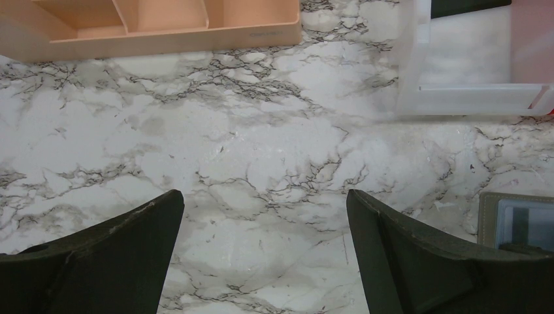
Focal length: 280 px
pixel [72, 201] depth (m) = 0.312
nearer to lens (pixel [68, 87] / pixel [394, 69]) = pixel [394, 69]
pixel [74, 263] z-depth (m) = 0.068
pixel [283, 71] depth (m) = 0.286
